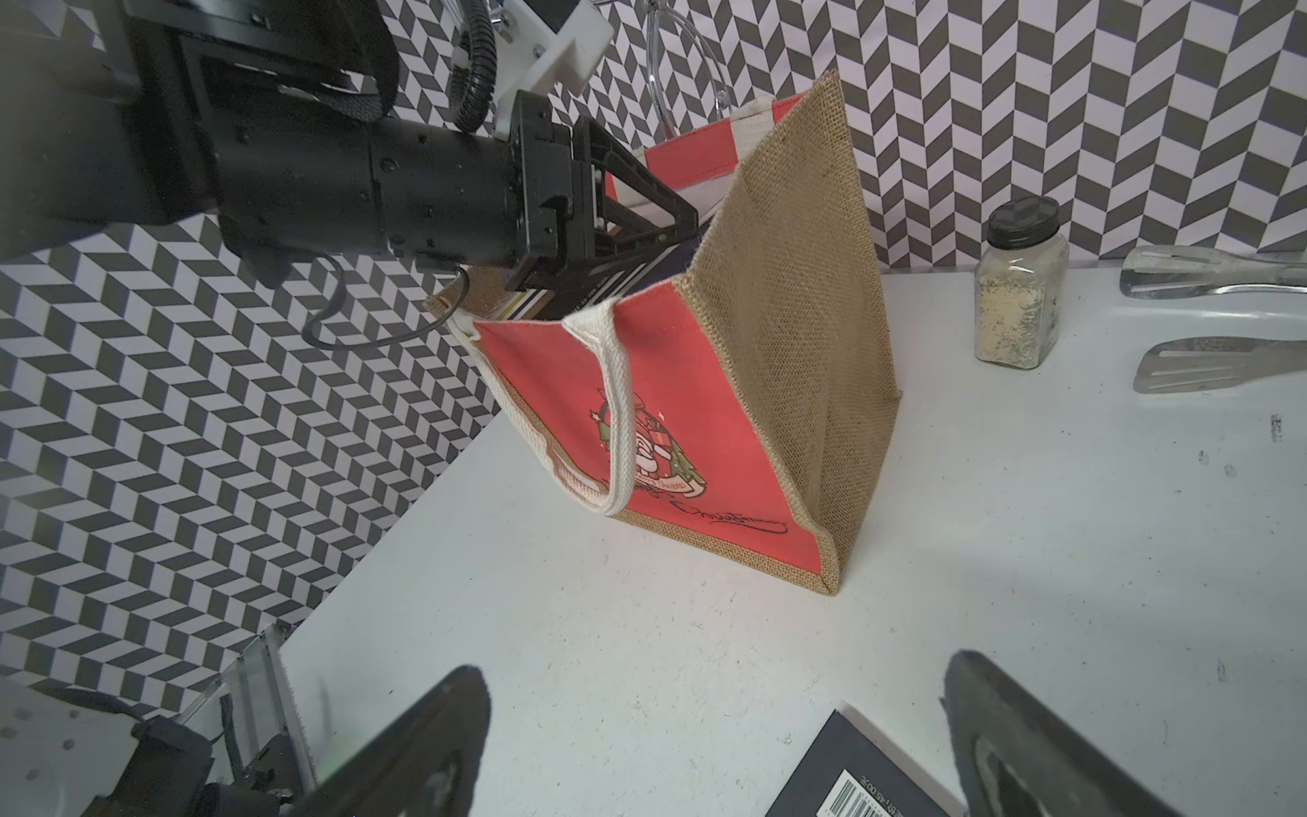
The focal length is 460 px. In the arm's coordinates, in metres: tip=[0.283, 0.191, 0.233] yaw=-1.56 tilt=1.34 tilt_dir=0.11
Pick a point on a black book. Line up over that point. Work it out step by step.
Black book: pixel (864, 778)
Where the gripper would land: below the image
Error right in the image ≈ 0.021 m
Error up in the image ≈ 0.029 m
Image right, in the arm's axes = (cos(yaw), sin(yaw)) = (cos(-1.56), sin(-1.56)) = (0.011, -1.000)
Image up, in the arm's axes = (-sin(yaw), cos(yaw)) = (1.000, 0.011)
Move = error right × image right + error up × image up = 0.021 × (0.011, -1.000) + 0.029 × (1.000, 0.011) = (0.029, -0.021) m
Target = tip + move = (0.283, 0.191) + (0.029, -0.021) = (0.312, 0.170) m
Distance to move = √(0.029² + (-0.021)²) = 0.036 m
Already lined up (within 0.02 m)? 0.036 ≥ 0.02, so no
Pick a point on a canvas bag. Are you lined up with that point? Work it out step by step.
Canvas bag: pixel (707, 424)
Where the gripper would land: below the image
Error right in the image ≈ -0.006 m
Error up in the image ≈ 0.142 m
Image right, in the arm's axes = (cos(yaw), sin(yaw)) = (cos(-1.56), sin(-1.56)) = (0.011, -1.000)
Image up, in the arm's axes = (-sin(yaw), cos(yaw)) = (1.000, 0.011)
Move = error right × image right + error up × image up = -0.006 × (0.011, -1.000) + 0.142 × (1.000, 0.011) = (0.142, 0.008) m
Target = tip + move = (0.283, 0.191) + (0.142, 0.008) = (0.425, 0.199) m
Distance to move = √(0.142² + 0.008²) = 0.142 m
Lined up (within 0.02 m)? 0.142 ≥ 0.02, so no
